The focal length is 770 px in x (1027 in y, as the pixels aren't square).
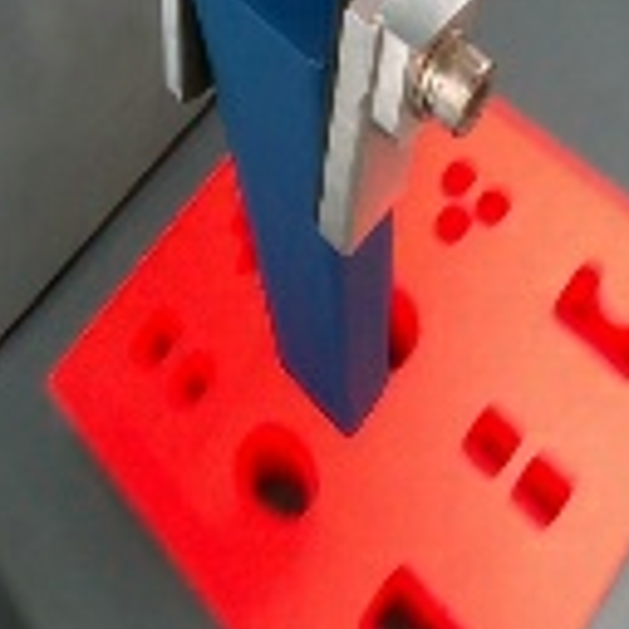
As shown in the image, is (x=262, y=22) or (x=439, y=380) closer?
(x=262, y=22)

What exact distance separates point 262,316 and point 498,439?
0.373 feet

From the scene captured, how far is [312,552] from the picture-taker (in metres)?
0.325

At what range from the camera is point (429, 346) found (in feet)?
1.162

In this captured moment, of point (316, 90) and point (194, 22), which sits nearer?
point (316, 90)

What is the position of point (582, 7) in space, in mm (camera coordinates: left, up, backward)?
(-160, 139, -477)

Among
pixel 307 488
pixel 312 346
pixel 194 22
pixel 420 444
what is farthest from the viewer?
pixel 307 488

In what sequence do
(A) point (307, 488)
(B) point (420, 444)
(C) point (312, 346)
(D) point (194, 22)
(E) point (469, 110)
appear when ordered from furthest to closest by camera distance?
(A) point (307, 488) → (B) point (420, 444) → (C) point (312, 346) → (D) point (194, 22) → (E) point (469, 110)

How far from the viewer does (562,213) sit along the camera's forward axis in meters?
0.373

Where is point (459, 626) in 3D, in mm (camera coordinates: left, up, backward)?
(-56, -92, -313)

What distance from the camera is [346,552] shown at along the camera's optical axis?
325mm

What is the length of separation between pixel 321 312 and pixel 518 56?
0.316 m

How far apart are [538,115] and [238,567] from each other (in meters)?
0.262

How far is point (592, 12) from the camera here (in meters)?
0.474

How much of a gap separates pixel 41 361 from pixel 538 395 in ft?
0.850

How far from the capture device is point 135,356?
36.2cm

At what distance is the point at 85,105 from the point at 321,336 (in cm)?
27.0

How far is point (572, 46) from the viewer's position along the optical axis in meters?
0.467

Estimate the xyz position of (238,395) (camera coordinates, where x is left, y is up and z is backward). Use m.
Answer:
(0.035, -0.028, -0.352)

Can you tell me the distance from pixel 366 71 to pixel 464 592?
0.236 meters

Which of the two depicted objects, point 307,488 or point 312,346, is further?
point 307,488

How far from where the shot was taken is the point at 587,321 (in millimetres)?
373

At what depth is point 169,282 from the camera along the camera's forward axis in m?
0.374
